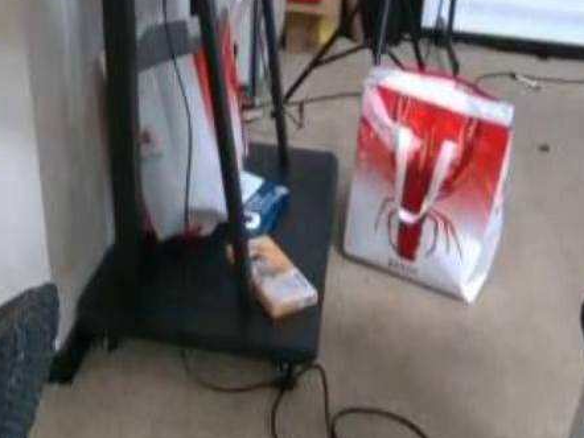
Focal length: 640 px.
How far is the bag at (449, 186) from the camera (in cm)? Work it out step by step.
True size ≈ 29.3 cm
Opposite edges: (355, 174), (501, 194)
Size in the image = sqrt((501 - 355)^2 + (194 - 174)^2) = 147 px
Distance from the camera = focal length * true size / size in the image = 640 * 29.3 / 147 = 127.6 cm
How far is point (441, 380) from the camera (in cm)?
114.9
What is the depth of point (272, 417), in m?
1.048
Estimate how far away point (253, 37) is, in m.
1.850
